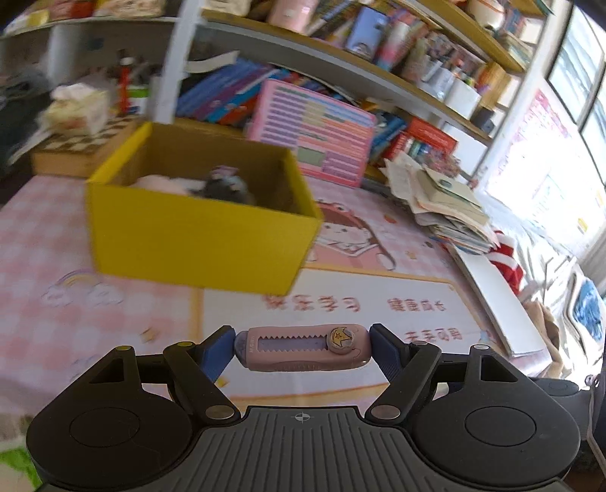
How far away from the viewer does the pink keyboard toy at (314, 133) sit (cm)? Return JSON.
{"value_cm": 64.7}

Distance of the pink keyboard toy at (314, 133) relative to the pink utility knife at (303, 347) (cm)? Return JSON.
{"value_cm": 63.0}

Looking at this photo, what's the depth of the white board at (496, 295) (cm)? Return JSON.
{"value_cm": 55.3}

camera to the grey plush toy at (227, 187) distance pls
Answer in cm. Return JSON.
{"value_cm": 37.0}

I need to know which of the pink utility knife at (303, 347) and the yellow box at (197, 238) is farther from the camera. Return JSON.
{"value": "yellow box"}

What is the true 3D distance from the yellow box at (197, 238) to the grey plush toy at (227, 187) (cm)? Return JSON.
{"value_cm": 13.3}

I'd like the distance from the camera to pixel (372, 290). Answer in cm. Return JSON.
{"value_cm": 43.0}

